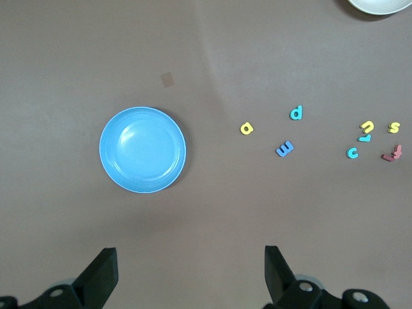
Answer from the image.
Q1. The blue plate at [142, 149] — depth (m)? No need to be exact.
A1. 0.58 metres from the camera.

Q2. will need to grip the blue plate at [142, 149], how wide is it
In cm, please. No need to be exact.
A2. It's about 20 centimetres across.

